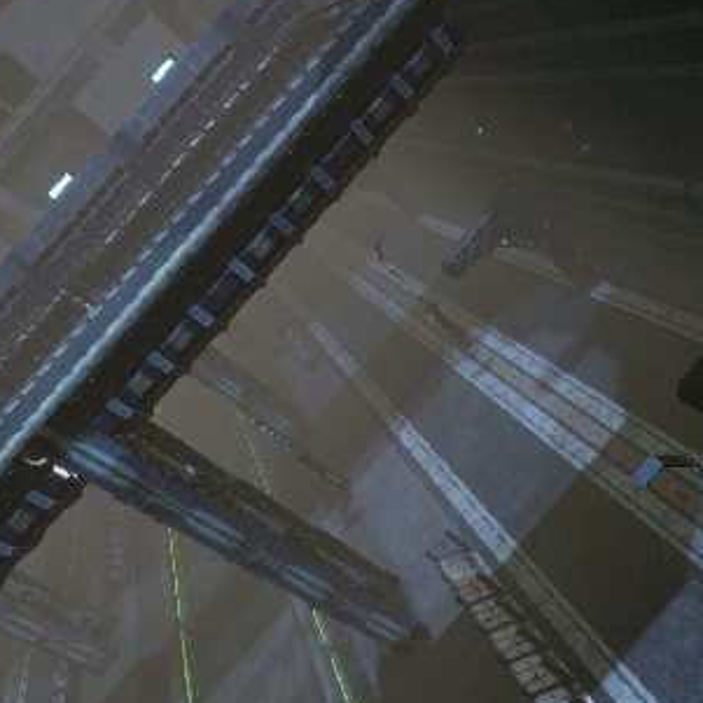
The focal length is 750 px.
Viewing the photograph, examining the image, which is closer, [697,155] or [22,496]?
[697,155]

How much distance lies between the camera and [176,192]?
3130 centimetres

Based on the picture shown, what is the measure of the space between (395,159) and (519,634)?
79.0ft

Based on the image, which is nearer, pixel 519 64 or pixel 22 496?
pixel 519 64

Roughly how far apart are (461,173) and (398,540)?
13717mm

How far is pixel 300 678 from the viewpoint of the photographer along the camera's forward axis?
26643 millimetres

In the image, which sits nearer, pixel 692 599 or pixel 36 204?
pixel 692 599

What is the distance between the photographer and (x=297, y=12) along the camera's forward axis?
29389 millimetres

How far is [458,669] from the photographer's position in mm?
19751

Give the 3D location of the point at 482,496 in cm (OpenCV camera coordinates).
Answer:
(429, 465, 2340)

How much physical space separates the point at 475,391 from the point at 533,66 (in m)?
13.9

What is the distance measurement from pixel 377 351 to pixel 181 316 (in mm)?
18790

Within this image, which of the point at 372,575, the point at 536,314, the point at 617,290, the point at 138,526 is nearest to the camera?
the point at 372,575

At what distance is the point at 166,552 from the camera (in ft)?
133

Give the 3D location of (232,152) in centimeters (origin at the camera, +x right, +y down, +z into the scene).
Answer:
(-289, -508, 2013)

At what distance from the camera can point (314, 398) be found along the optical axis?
3776 centimetres

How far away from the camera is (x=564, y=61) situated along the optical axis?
14.5m

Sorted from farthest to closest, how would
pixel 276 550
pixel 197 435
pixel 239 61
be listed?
pixel 197 435, pixel 239 61, pixel 276 550

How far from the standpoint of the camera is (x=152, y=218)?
103 ft

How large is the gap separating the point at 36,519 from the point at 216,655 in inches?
663

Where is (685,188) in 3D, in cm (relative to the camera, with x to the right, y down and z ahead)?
(717, -349, 1519)

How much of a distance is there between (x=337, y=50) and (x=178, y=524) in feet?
38.7

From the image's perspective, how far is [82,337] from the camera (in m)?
18.8
